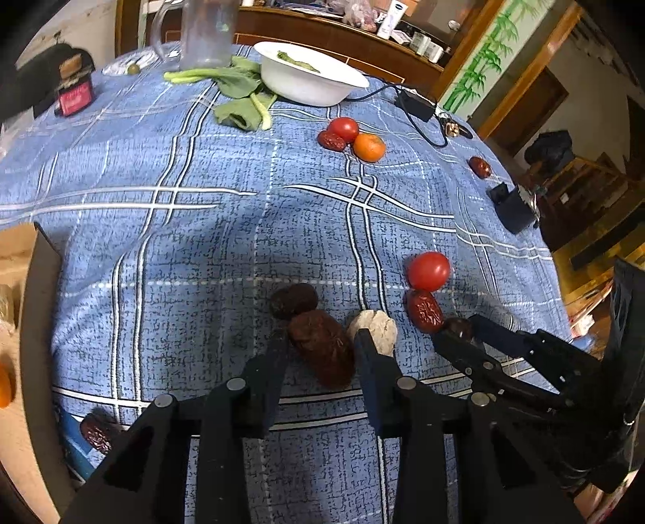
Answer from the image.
Prompt: If this photo were rotated 180 degrees, would the wrinkled red date at pixel (424, 312) end up left of centre? Return JSON.
Response: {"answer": "yes"}

Prompt: Which way in the image would the big brown date at pixel (321, 341) need to slide to cover the wrinkled red date at pixel (424, 312), left or right? Return JSON.
Response: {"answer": "right"}

Prompt: Starting at the big brown date at pixel (321, 341) in the picture, which direction, right or left, leads horizontally to the red tomato at pixel (428, 271)? Return JSON.
Response: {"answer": "right"}

